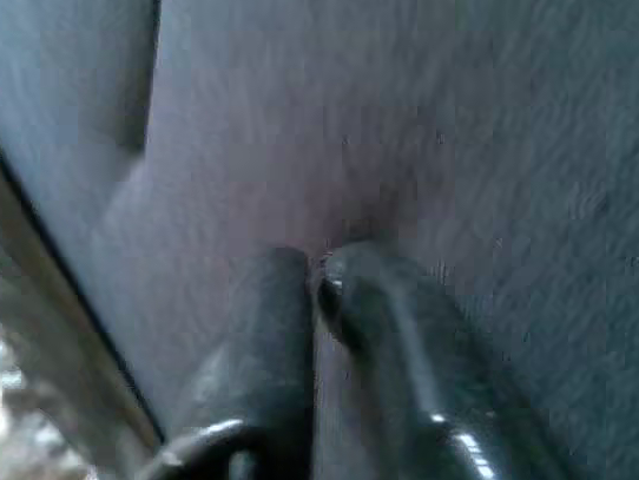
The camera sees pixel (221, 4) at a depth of 4.4 in.
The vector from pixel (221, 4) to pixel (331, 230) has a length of 2.4 in.
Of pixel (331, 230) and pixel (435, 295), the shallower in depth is pixel (435, 295).
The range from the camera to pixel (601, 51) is 2.6 in.
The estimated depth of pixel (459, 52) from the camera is 3.2 in.
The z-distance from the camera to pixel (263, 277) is 3.3 in.
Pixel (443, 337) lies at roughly 2.7 in from the camera.
